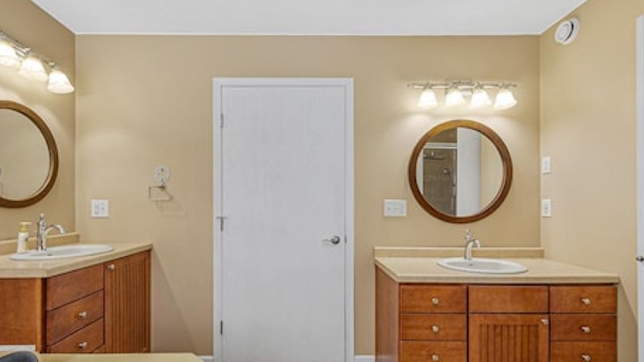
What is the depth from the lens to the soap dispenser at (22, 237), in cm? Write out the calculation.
Edge pixels: (25, 221), (21, 253)
True span across the line of sight ≈ 16.6 cm
Span in pixels = √((25 − 21)² + (253 − 221)²) = 32 px
Focal length ≈ 400 px
Depth = focal length × true span / span in pixels = 400 × 16.6 / 32 = 207.5 cm
